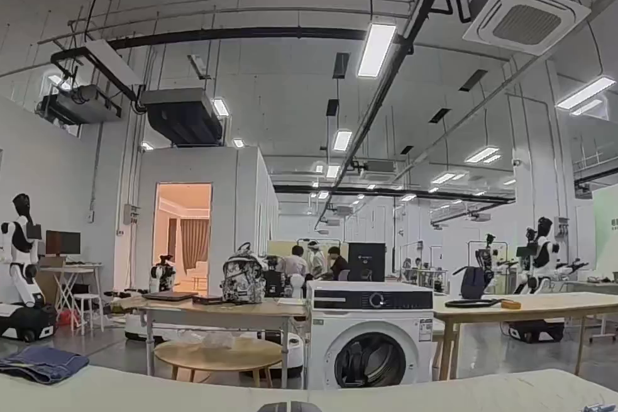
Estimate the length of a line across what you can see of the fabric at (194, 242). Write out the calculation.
Physical span ≈ 95.6 cm
Opposite edges: (194, 219), (194, 267)
Span in the image = 267 − 219 = 48 px
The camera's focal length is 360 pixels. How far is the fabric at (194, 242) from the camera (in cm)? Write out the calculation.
Distance = focal length × physical span / span in the image = 360 × 95.6 / 48 = 717.0 cm
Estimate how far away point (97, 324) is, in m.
4.374
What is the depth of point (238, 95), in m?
8.776
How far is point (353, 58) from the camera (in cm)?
691.5
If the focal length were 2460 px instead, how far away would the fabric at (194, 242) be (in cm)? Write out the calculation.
Distance = focal length × physical span / span in the image = 2460 × 95.6 / 48 = 4899.5 cm
